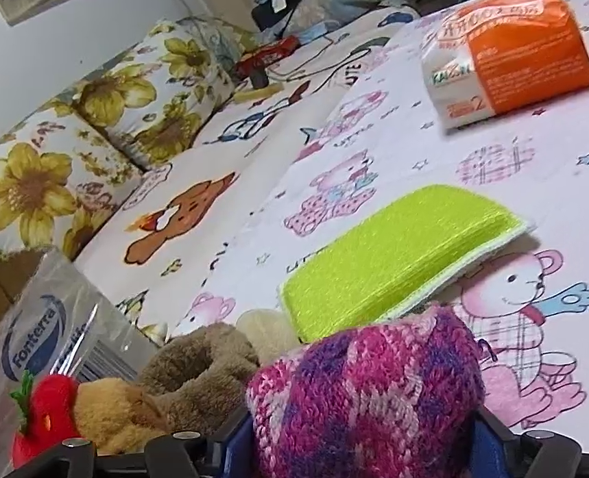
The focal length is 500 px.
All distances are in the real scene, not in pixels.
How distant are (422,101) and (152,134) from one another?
900 millimetres

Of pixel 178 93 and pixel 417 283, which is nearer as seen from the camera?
pixel 417 283

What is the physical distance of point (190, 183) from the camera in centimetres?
94.8

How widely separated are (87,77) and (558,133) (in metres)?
1.232

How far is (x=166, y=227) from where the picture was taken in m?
0.814

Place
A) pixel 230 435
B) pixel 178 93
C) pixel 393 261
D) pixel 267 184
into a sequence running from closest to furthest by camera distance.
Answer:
pixel 230 435, pixel 393 261, pixel 267 184, pixel 178 93

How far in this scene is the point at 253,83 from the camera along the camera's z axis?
1.267 meters

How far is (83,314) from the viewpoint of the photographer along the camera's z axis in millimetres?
202

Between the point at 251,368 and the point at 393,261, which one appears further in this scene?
the point at 393,261

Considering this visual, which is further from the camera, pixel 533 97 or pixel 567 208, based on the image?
pixel 533 97

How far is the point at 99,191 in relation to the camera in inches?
39.29

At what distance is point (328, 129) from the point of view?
46.1cm

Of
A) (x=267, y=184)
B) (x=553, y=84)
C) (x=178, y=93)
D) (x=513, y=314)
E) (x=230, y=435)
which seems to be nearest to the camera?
(x=230, y=435)

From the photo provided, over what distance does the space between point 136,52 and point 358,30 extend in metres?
0.598

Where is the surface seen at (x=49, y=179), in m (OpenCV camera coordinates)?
(-0.479, -0.125, 0.916)

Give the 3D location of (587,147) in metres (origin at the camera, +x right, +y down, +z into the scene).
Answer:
(0.141, -0.048, 0.219)

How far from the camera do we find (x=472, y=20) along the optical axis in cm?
28.5

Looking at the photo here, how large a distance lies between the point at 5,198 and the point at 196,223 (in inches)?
16.28

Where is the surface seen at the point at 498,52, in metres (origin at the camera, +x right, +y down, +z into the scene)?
(0.115, -0.113, 0.270)

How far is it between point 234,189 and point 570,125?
0.538m

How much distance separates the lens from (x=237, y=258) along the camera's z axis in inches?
13.24

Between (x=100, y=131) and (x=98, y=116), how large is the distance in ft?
0.126

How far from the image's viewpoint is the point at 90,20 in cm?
142.2
